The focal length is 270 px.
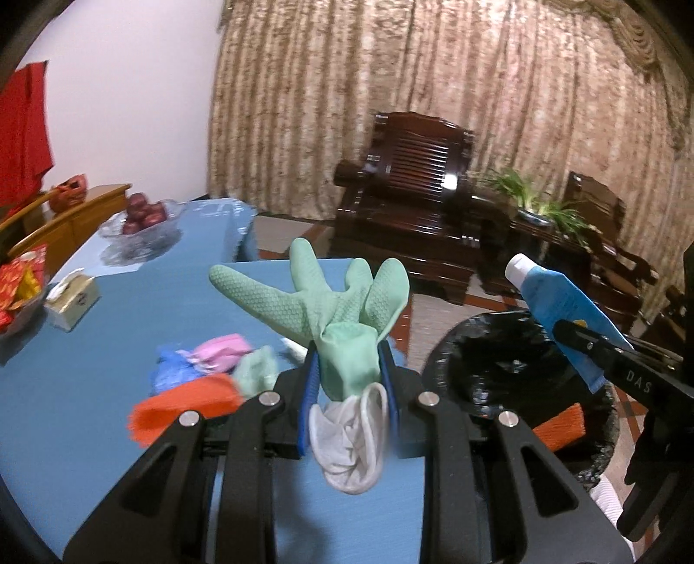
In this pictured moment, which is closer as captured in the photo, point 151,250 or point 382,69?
point 151,250

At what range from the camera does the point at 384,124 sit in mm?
1596

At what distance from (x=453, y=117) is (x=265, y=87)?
1.545m

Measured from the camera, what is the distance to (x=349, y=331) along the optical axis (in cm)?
11.9

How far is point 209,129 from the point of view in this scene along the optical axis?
196.3 centimetres

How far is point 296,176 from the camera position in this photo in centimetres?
210.7

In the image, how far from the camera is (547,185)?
158.1cm

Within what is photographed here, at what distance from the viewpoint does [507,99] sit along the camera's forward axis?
135.8 centimetres

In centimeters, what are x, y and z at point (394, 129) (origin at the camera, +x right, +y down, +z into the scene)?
(31.1, -107.5, 161.3)

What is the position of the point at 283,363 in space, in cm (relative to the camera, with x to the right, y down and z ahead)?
(-8.9, 10.5, 34.0)

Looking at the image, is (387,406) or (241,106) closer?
(387,406)

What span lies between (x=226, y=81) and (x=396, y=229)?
2.126 meters

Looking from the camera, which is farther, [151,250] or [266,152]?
[266,152]

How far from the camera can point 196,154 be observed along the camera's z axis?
1931 millimetres

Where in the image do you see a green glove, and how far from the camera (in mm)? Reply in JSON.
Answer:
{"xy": [343, 313], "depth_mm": 132}

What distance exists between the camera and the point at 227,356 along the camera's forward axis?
0.968ft

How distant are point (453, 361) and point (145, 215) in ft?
2.450

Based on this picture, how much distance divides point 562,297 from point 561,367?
316 millimetres
